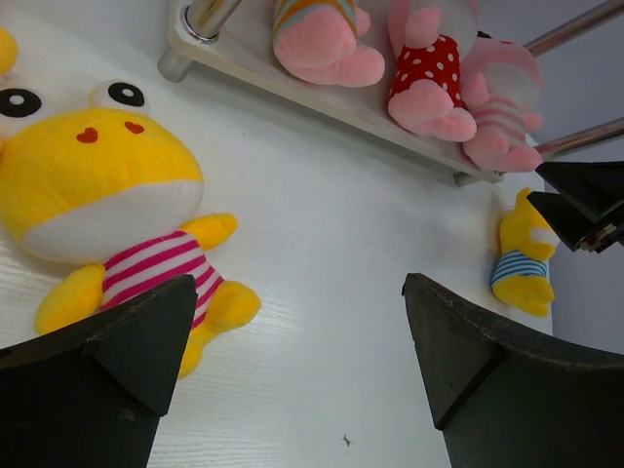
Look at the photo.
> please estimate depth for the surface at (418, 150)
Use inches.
It's 17.8 inches away.
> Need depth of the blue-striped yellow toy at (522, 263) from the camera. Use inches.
23.2 inches.
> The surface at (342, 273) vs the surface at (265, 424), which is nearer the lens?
Looks like the surface at (265, 424).
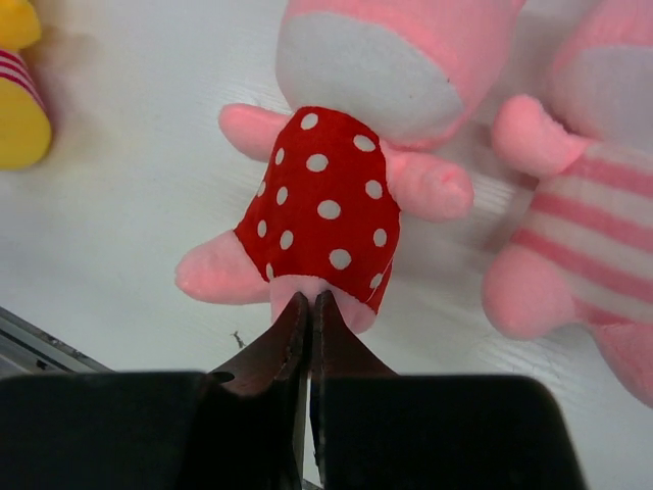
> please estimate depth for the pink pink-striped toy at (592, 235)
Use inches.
It's 6.2 inches away.
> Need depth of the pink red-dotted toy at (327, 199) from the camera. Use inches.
6.0 inches.
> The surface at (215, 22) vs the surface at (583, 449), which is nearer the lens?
Looks like the surface at (583, 449).
